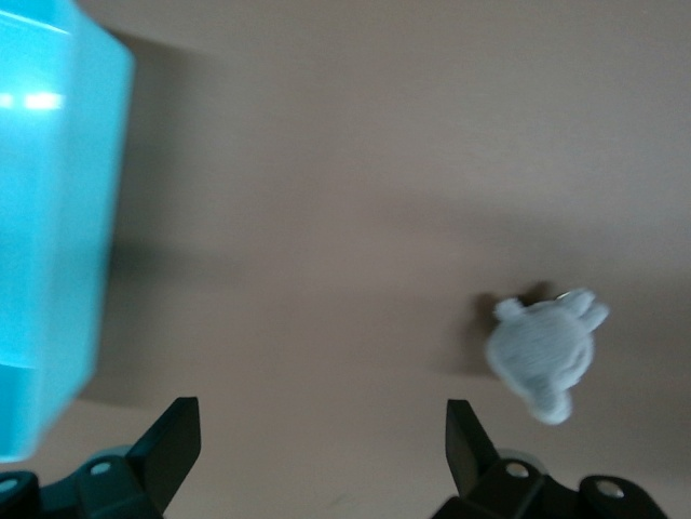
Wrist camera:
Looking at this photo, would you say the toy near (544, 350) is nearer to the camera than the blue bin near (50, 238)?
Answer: No
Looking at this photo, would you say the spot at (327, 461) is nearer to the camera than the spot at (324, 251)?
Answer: No
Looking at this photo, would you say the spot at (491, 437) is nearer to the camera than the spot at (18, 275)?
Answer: No
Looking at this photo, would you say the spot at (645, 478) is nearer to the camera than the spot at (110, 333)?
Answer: No
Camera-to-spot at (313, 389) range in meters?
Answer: 0.418
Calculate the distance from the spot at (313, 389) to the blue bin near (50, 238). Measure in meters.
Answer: 0.260
